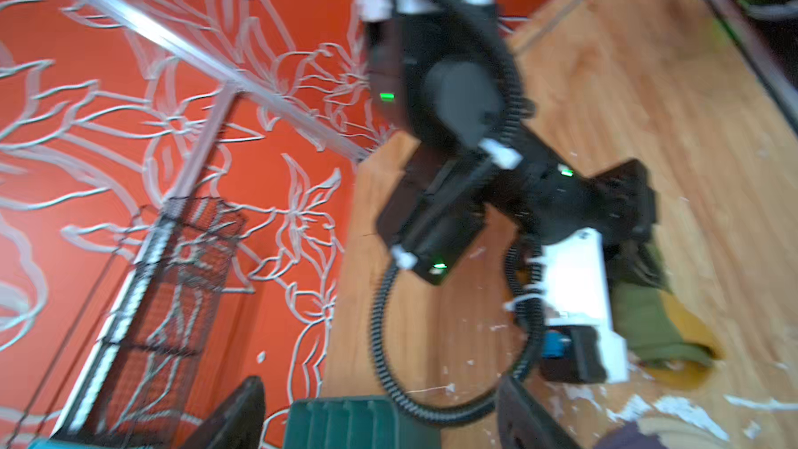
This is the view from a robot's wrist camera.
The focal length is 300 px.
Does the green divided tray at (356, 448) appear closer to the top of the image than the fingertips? no
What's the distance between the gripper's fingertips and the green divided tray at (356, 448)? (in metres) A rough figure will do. 0.40 m
